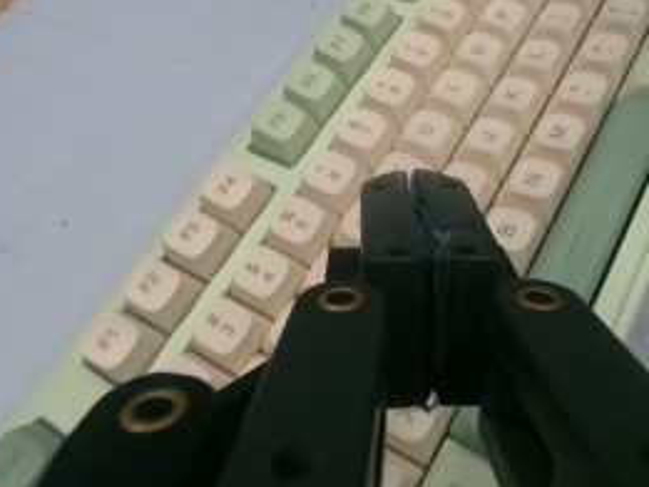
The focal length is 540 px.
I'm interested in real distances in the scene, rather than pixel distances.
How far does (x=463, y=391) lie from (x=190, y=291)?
0.329 ft

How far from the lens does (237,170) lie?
17.6 centimetres

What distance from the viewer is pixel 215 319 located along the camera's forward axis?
0.504 ft

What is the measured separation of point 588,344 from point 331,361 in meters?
0.03

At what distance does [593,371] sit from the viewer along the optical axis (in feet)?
0.20

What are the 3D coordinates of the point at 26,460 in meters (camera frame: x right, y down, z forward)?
(-0.076, 0.056, 0.146)

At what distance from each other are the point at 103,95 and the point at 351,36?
0.15 m

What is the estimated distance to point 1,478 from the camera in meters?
0.14

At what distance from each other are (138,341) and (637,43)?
183 millimetres

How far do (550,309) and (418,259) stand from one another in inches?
0.82

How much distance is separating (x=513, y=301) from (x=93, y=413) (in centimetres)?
5.5

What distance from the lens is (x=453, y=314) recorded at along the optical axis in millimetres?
82

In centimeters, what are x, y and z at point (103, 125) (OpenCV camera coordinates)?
(-10.5, -5.6, 27.1)

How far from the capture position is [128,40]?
302mm

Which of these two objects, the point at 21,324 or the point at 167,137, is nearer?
the point at 21,324

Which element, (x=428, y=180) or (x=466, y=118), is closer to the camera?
(x=428, y=180)

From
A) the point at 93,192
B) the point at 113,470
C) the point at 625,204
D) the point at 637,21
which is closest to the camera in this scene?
the point at 113,470

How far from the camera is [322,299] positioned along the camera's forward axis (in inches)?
3.12

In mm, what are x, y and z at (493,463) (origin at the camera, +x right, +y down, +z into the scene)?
(26, 34, 80)

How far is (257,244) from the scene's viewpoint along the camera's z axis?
0.17m

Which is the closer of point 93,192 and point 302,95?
point 302,95

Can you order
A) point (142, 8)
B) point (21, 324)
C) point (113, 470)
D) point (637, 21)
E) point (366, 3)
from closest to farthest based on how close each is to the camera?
point (113, 470)
point (637, 21)
point (366, 3)
point (21, 324)
point (142, 8)

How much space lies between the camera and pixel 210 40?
28.2 centimetres
